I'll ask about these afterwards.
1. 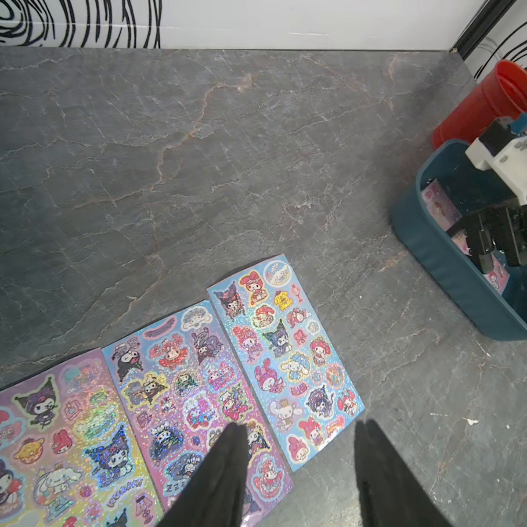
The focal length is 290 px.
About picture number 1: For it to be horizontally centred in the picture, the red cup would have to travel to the left.
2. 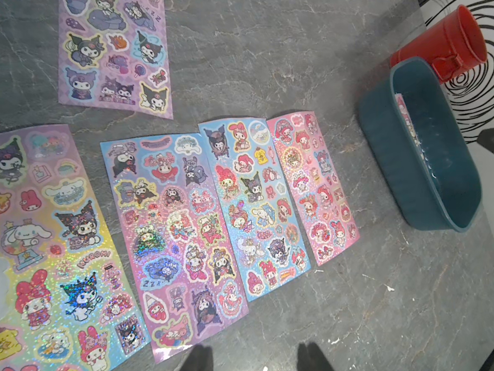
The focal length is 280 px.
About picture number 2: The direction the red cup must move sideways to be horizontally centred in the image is left.
